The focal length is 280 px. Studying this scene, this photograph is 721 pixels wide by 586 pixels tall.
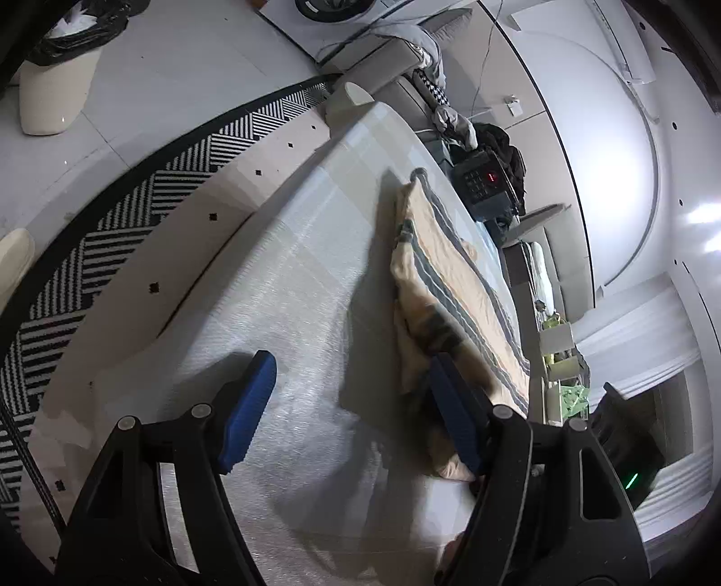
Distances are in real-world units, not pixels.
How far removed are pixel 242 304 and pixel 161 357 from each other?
0.04 meters

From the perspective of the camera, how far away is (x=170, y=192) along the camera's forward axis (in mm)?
578

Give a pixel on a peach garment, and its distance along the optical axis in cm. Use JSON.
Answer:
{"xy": [451, 280], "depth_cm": 30.3}

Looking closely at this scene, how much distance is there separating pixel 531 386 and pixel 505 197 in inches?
30.64

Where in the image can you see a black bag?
[88,38]

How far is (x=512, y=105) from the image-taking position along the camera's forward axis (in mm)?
1908

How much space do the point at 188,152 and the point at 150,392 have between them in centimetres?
82.0

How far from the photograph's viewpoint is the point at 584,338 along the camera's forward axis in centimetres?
325.3

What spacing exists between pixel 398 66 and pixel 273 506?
1761 mm

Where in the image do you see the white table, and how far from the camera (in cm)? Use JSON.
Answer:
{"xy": [293, 271], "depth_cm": 14.7}

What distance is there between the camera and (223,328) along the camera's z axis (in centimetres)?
10.6

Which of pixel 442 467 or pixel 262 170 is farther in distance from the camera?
pixel 262 170

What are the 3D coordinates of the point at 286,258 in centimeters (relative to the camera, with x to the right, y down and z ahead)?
(-3.6, -1.4, 14.6)

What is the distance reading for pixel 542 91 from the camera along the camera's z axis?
170.6 cm

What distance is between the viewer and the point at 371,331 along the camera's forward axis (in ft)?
0.59

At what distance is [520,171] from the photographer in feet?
6.11

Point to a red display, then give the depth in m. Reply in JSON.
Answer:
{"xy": [490, 177], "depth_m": 1.013}

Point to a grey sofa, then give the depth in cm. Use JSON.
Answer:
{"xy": [406, 59], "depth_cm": 115.2}

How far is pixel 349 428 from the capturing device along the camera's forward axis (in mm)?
138

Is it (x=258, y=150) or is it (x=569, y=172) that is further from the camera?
(x=569, y=172)

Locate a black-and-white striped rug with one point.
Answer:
[113, 226]

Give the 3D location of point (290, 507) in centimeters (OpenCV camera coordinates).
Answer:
(-2.9, 10.0, 9.3)
